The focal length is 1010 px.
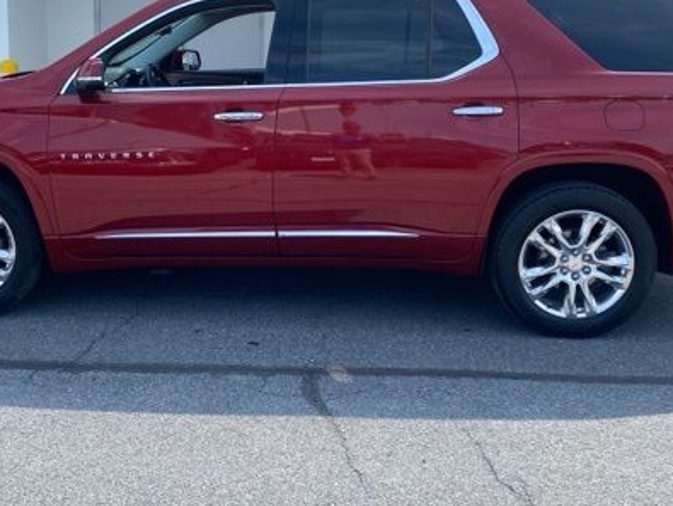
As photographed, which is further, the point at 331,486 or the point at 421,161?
the point at 421,161

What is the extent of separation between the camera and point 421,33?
5.57 metres

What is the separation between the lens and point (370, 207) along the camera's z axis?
5.55m

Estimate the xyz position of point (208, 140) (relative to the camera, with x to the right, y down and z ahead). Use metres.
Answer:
(-0.70, -0.62, 5.47)

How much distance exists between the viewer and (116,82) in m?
5.62

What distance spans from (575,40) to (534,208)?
0.96 meters

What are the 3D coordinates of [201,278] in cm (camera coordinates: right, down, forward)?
(-91, 17, 681)

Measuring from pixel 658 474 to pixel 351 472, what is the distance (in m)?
1.22

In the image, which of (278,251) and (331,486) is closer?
(331,486)

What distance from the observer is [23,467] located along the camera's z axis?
4.00 meters

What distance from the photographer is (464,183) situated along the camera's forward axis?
5.49 metres

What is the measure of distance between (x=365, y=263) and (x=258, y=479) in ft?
6.59

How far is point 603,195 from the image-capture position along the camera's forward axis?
18.2 ft

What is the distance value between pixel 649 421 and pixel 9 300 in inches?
138

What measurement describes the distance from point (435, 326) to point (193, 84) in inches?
79.4

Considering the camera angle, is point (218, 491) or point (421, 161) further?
point (421, 161)

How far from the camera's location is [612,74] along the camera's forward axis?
5.48 metres

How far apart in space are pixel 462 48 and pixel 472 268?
1231mm

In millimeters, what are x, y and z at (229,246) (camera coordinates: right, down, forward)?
(-604, -39, 5661)

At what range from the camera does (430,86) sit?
18.0 ft

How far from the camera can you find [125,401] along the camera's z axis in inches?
185
